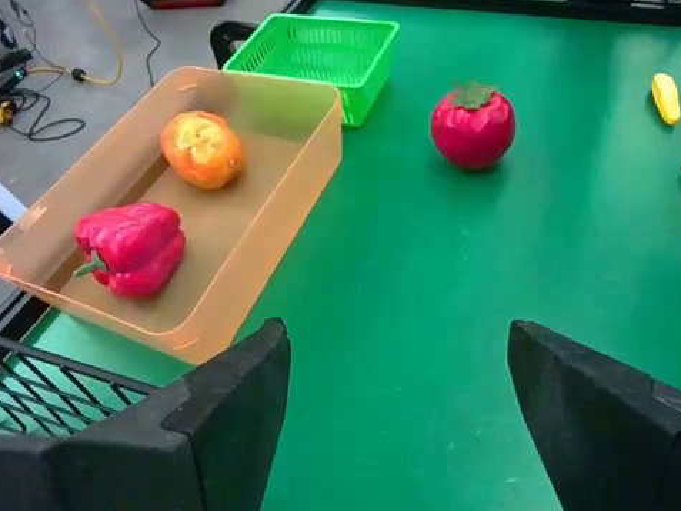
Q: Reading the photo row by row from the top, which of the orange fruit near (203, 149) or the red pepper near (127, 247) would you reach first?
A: the orange fruit
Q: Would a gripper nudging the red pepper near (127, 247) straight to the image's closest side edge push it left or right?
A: left
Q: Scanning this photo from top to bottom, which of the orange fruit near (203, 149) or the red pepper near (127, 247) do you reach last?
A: the red pepper
